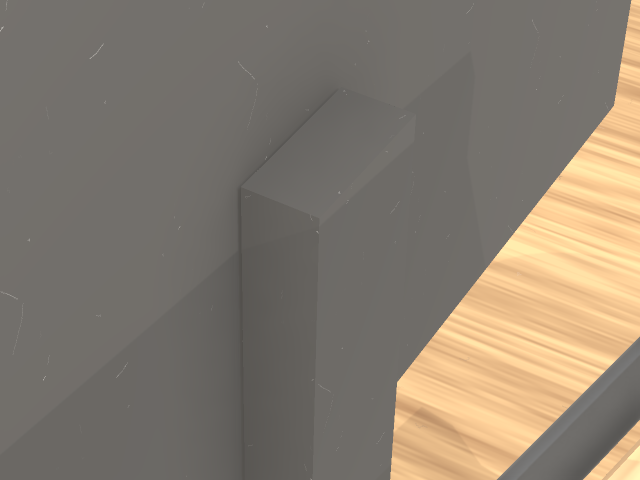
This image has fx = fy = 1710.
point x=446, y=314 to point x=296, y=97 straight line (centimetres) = 21.6
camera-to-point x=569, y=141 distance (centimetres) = 74.9
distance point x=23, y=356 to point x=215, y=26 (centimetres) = 9.5
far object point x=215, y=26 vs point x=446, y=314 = point x=446, y=314
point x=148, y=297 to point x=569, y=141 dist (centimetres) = 34.3
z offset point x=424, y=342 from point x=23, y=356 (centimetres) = 26.7
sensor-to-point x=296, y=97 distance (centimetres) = 48.4
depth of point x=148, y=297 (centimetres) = 44.7
